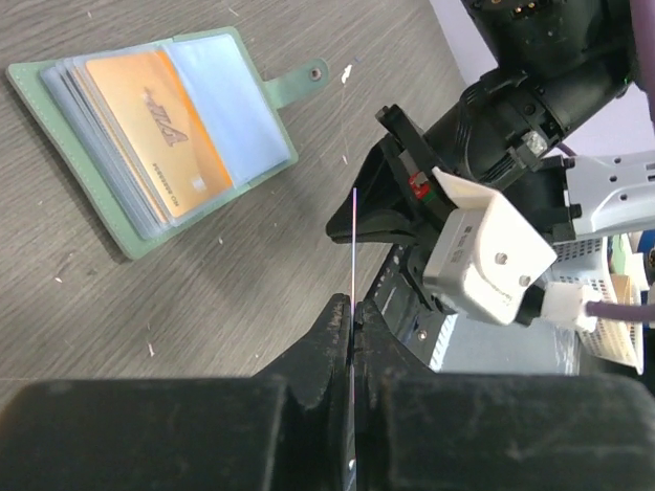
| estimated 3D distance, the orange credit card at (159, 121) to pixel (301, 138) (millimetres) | 136 |
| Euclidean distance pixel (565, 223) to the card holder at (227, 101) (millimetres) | 301 |
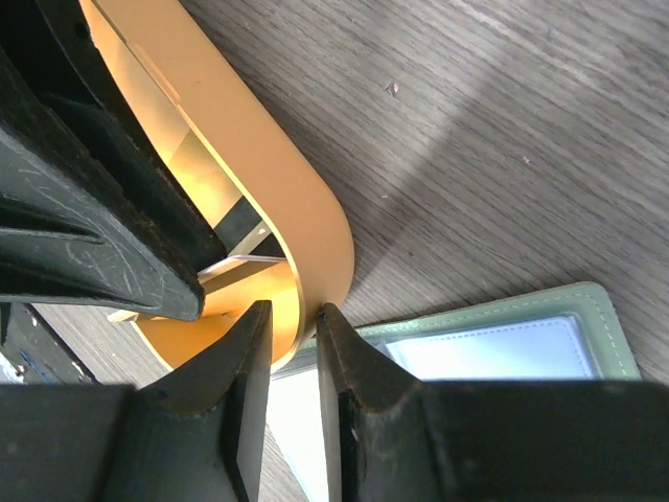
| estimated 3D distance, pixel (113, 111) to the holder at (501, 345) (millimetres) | 137 |
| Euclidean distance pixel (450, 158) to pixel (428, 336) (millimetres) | 61 |
